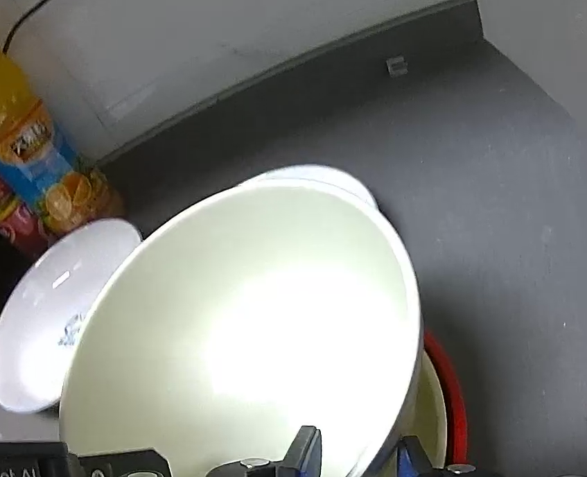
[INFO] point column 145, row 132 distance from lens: 53.2 centimetres
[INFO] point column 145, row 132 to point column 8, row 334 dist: 25.0 centimetres
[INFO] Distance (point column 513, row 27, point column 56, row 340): 56.7 centimetres
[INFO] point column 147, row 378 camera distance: 20.7 centimetres
